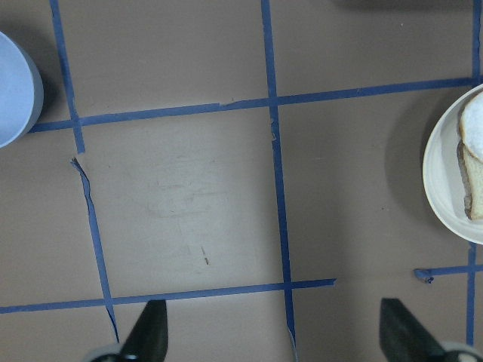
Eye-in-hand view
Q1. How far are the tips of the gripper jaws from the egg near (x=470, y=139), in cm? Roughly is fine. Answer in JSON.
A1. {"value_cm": 36}

